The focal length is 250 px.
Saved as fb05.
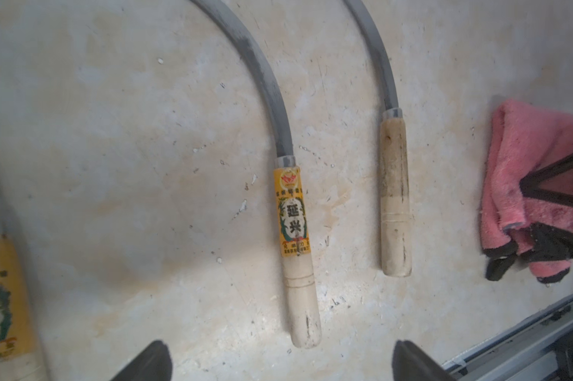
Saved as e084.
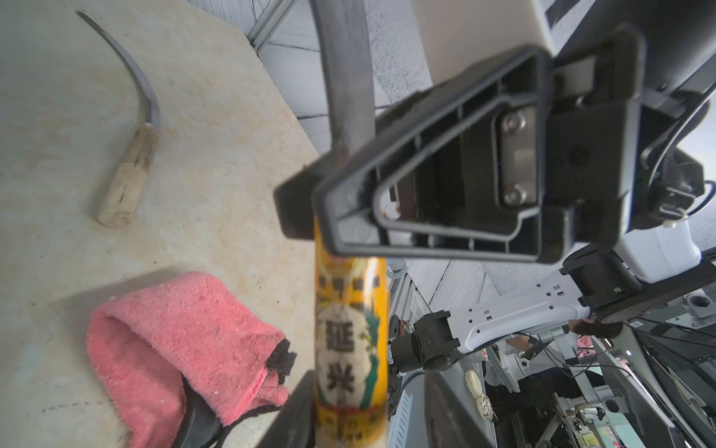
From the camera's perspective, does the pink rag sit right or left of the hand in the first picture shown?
right
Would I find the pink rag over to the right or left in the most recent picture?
left
